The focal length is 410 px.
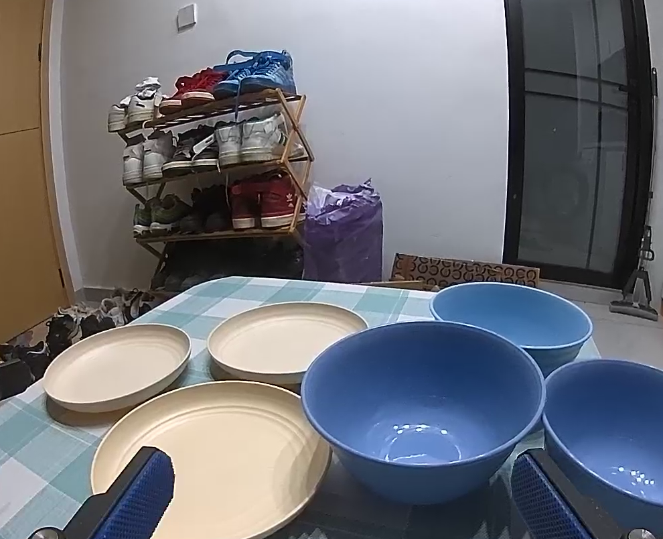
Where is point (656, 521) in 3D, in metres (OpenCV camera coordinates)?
(0.182, 0.130, 0.141)

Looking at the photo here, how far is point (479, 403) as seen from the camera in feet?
0.989

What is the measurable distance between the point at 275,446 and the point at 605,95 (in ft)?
6.722

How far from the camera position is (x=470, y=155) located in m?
1.228

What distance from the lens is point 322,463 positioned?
0.875 feet

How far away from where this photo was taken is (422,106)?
123.2cm

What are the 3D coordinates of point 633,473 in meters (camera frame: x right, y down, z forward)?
(0.246, 0.152, 0.234)

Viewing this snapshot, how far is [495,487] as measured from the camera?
25.8 cm

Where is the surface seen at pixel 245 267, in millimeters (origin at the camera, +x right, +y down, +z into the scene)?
(-295, -12, 1402)

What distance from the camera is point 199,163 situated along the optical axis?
119.0 cm

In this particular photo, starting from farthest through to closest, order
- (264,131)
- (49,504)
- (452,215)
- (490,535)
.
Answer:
(452,215) > (264,131) > (49,504) > (490,535)

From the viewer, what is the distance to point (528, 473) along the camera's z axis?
3.46 inches

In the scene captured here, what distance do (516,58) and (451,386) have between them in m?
1.853

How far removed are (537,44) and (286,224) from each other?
147.2 cm

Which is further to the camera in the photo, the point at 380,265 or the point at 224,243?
the point at 224,243

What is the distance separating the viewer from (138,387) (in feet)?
1.342

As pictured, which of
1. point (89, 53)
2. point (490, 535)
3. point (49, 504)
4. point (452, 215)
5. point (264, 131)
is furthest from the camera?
point (89, 53)

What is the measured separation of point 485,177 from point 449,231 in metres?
0.220

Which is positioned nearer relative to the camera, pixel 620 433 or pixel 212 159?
pixel 620 433

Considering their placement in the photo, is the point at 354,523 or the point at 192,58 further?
the point at 192,58

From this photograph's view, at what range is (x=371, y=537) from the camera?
0.227 meters

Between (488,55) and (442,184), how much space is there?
18.34 inches

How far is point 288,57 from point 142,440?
1.248 metres
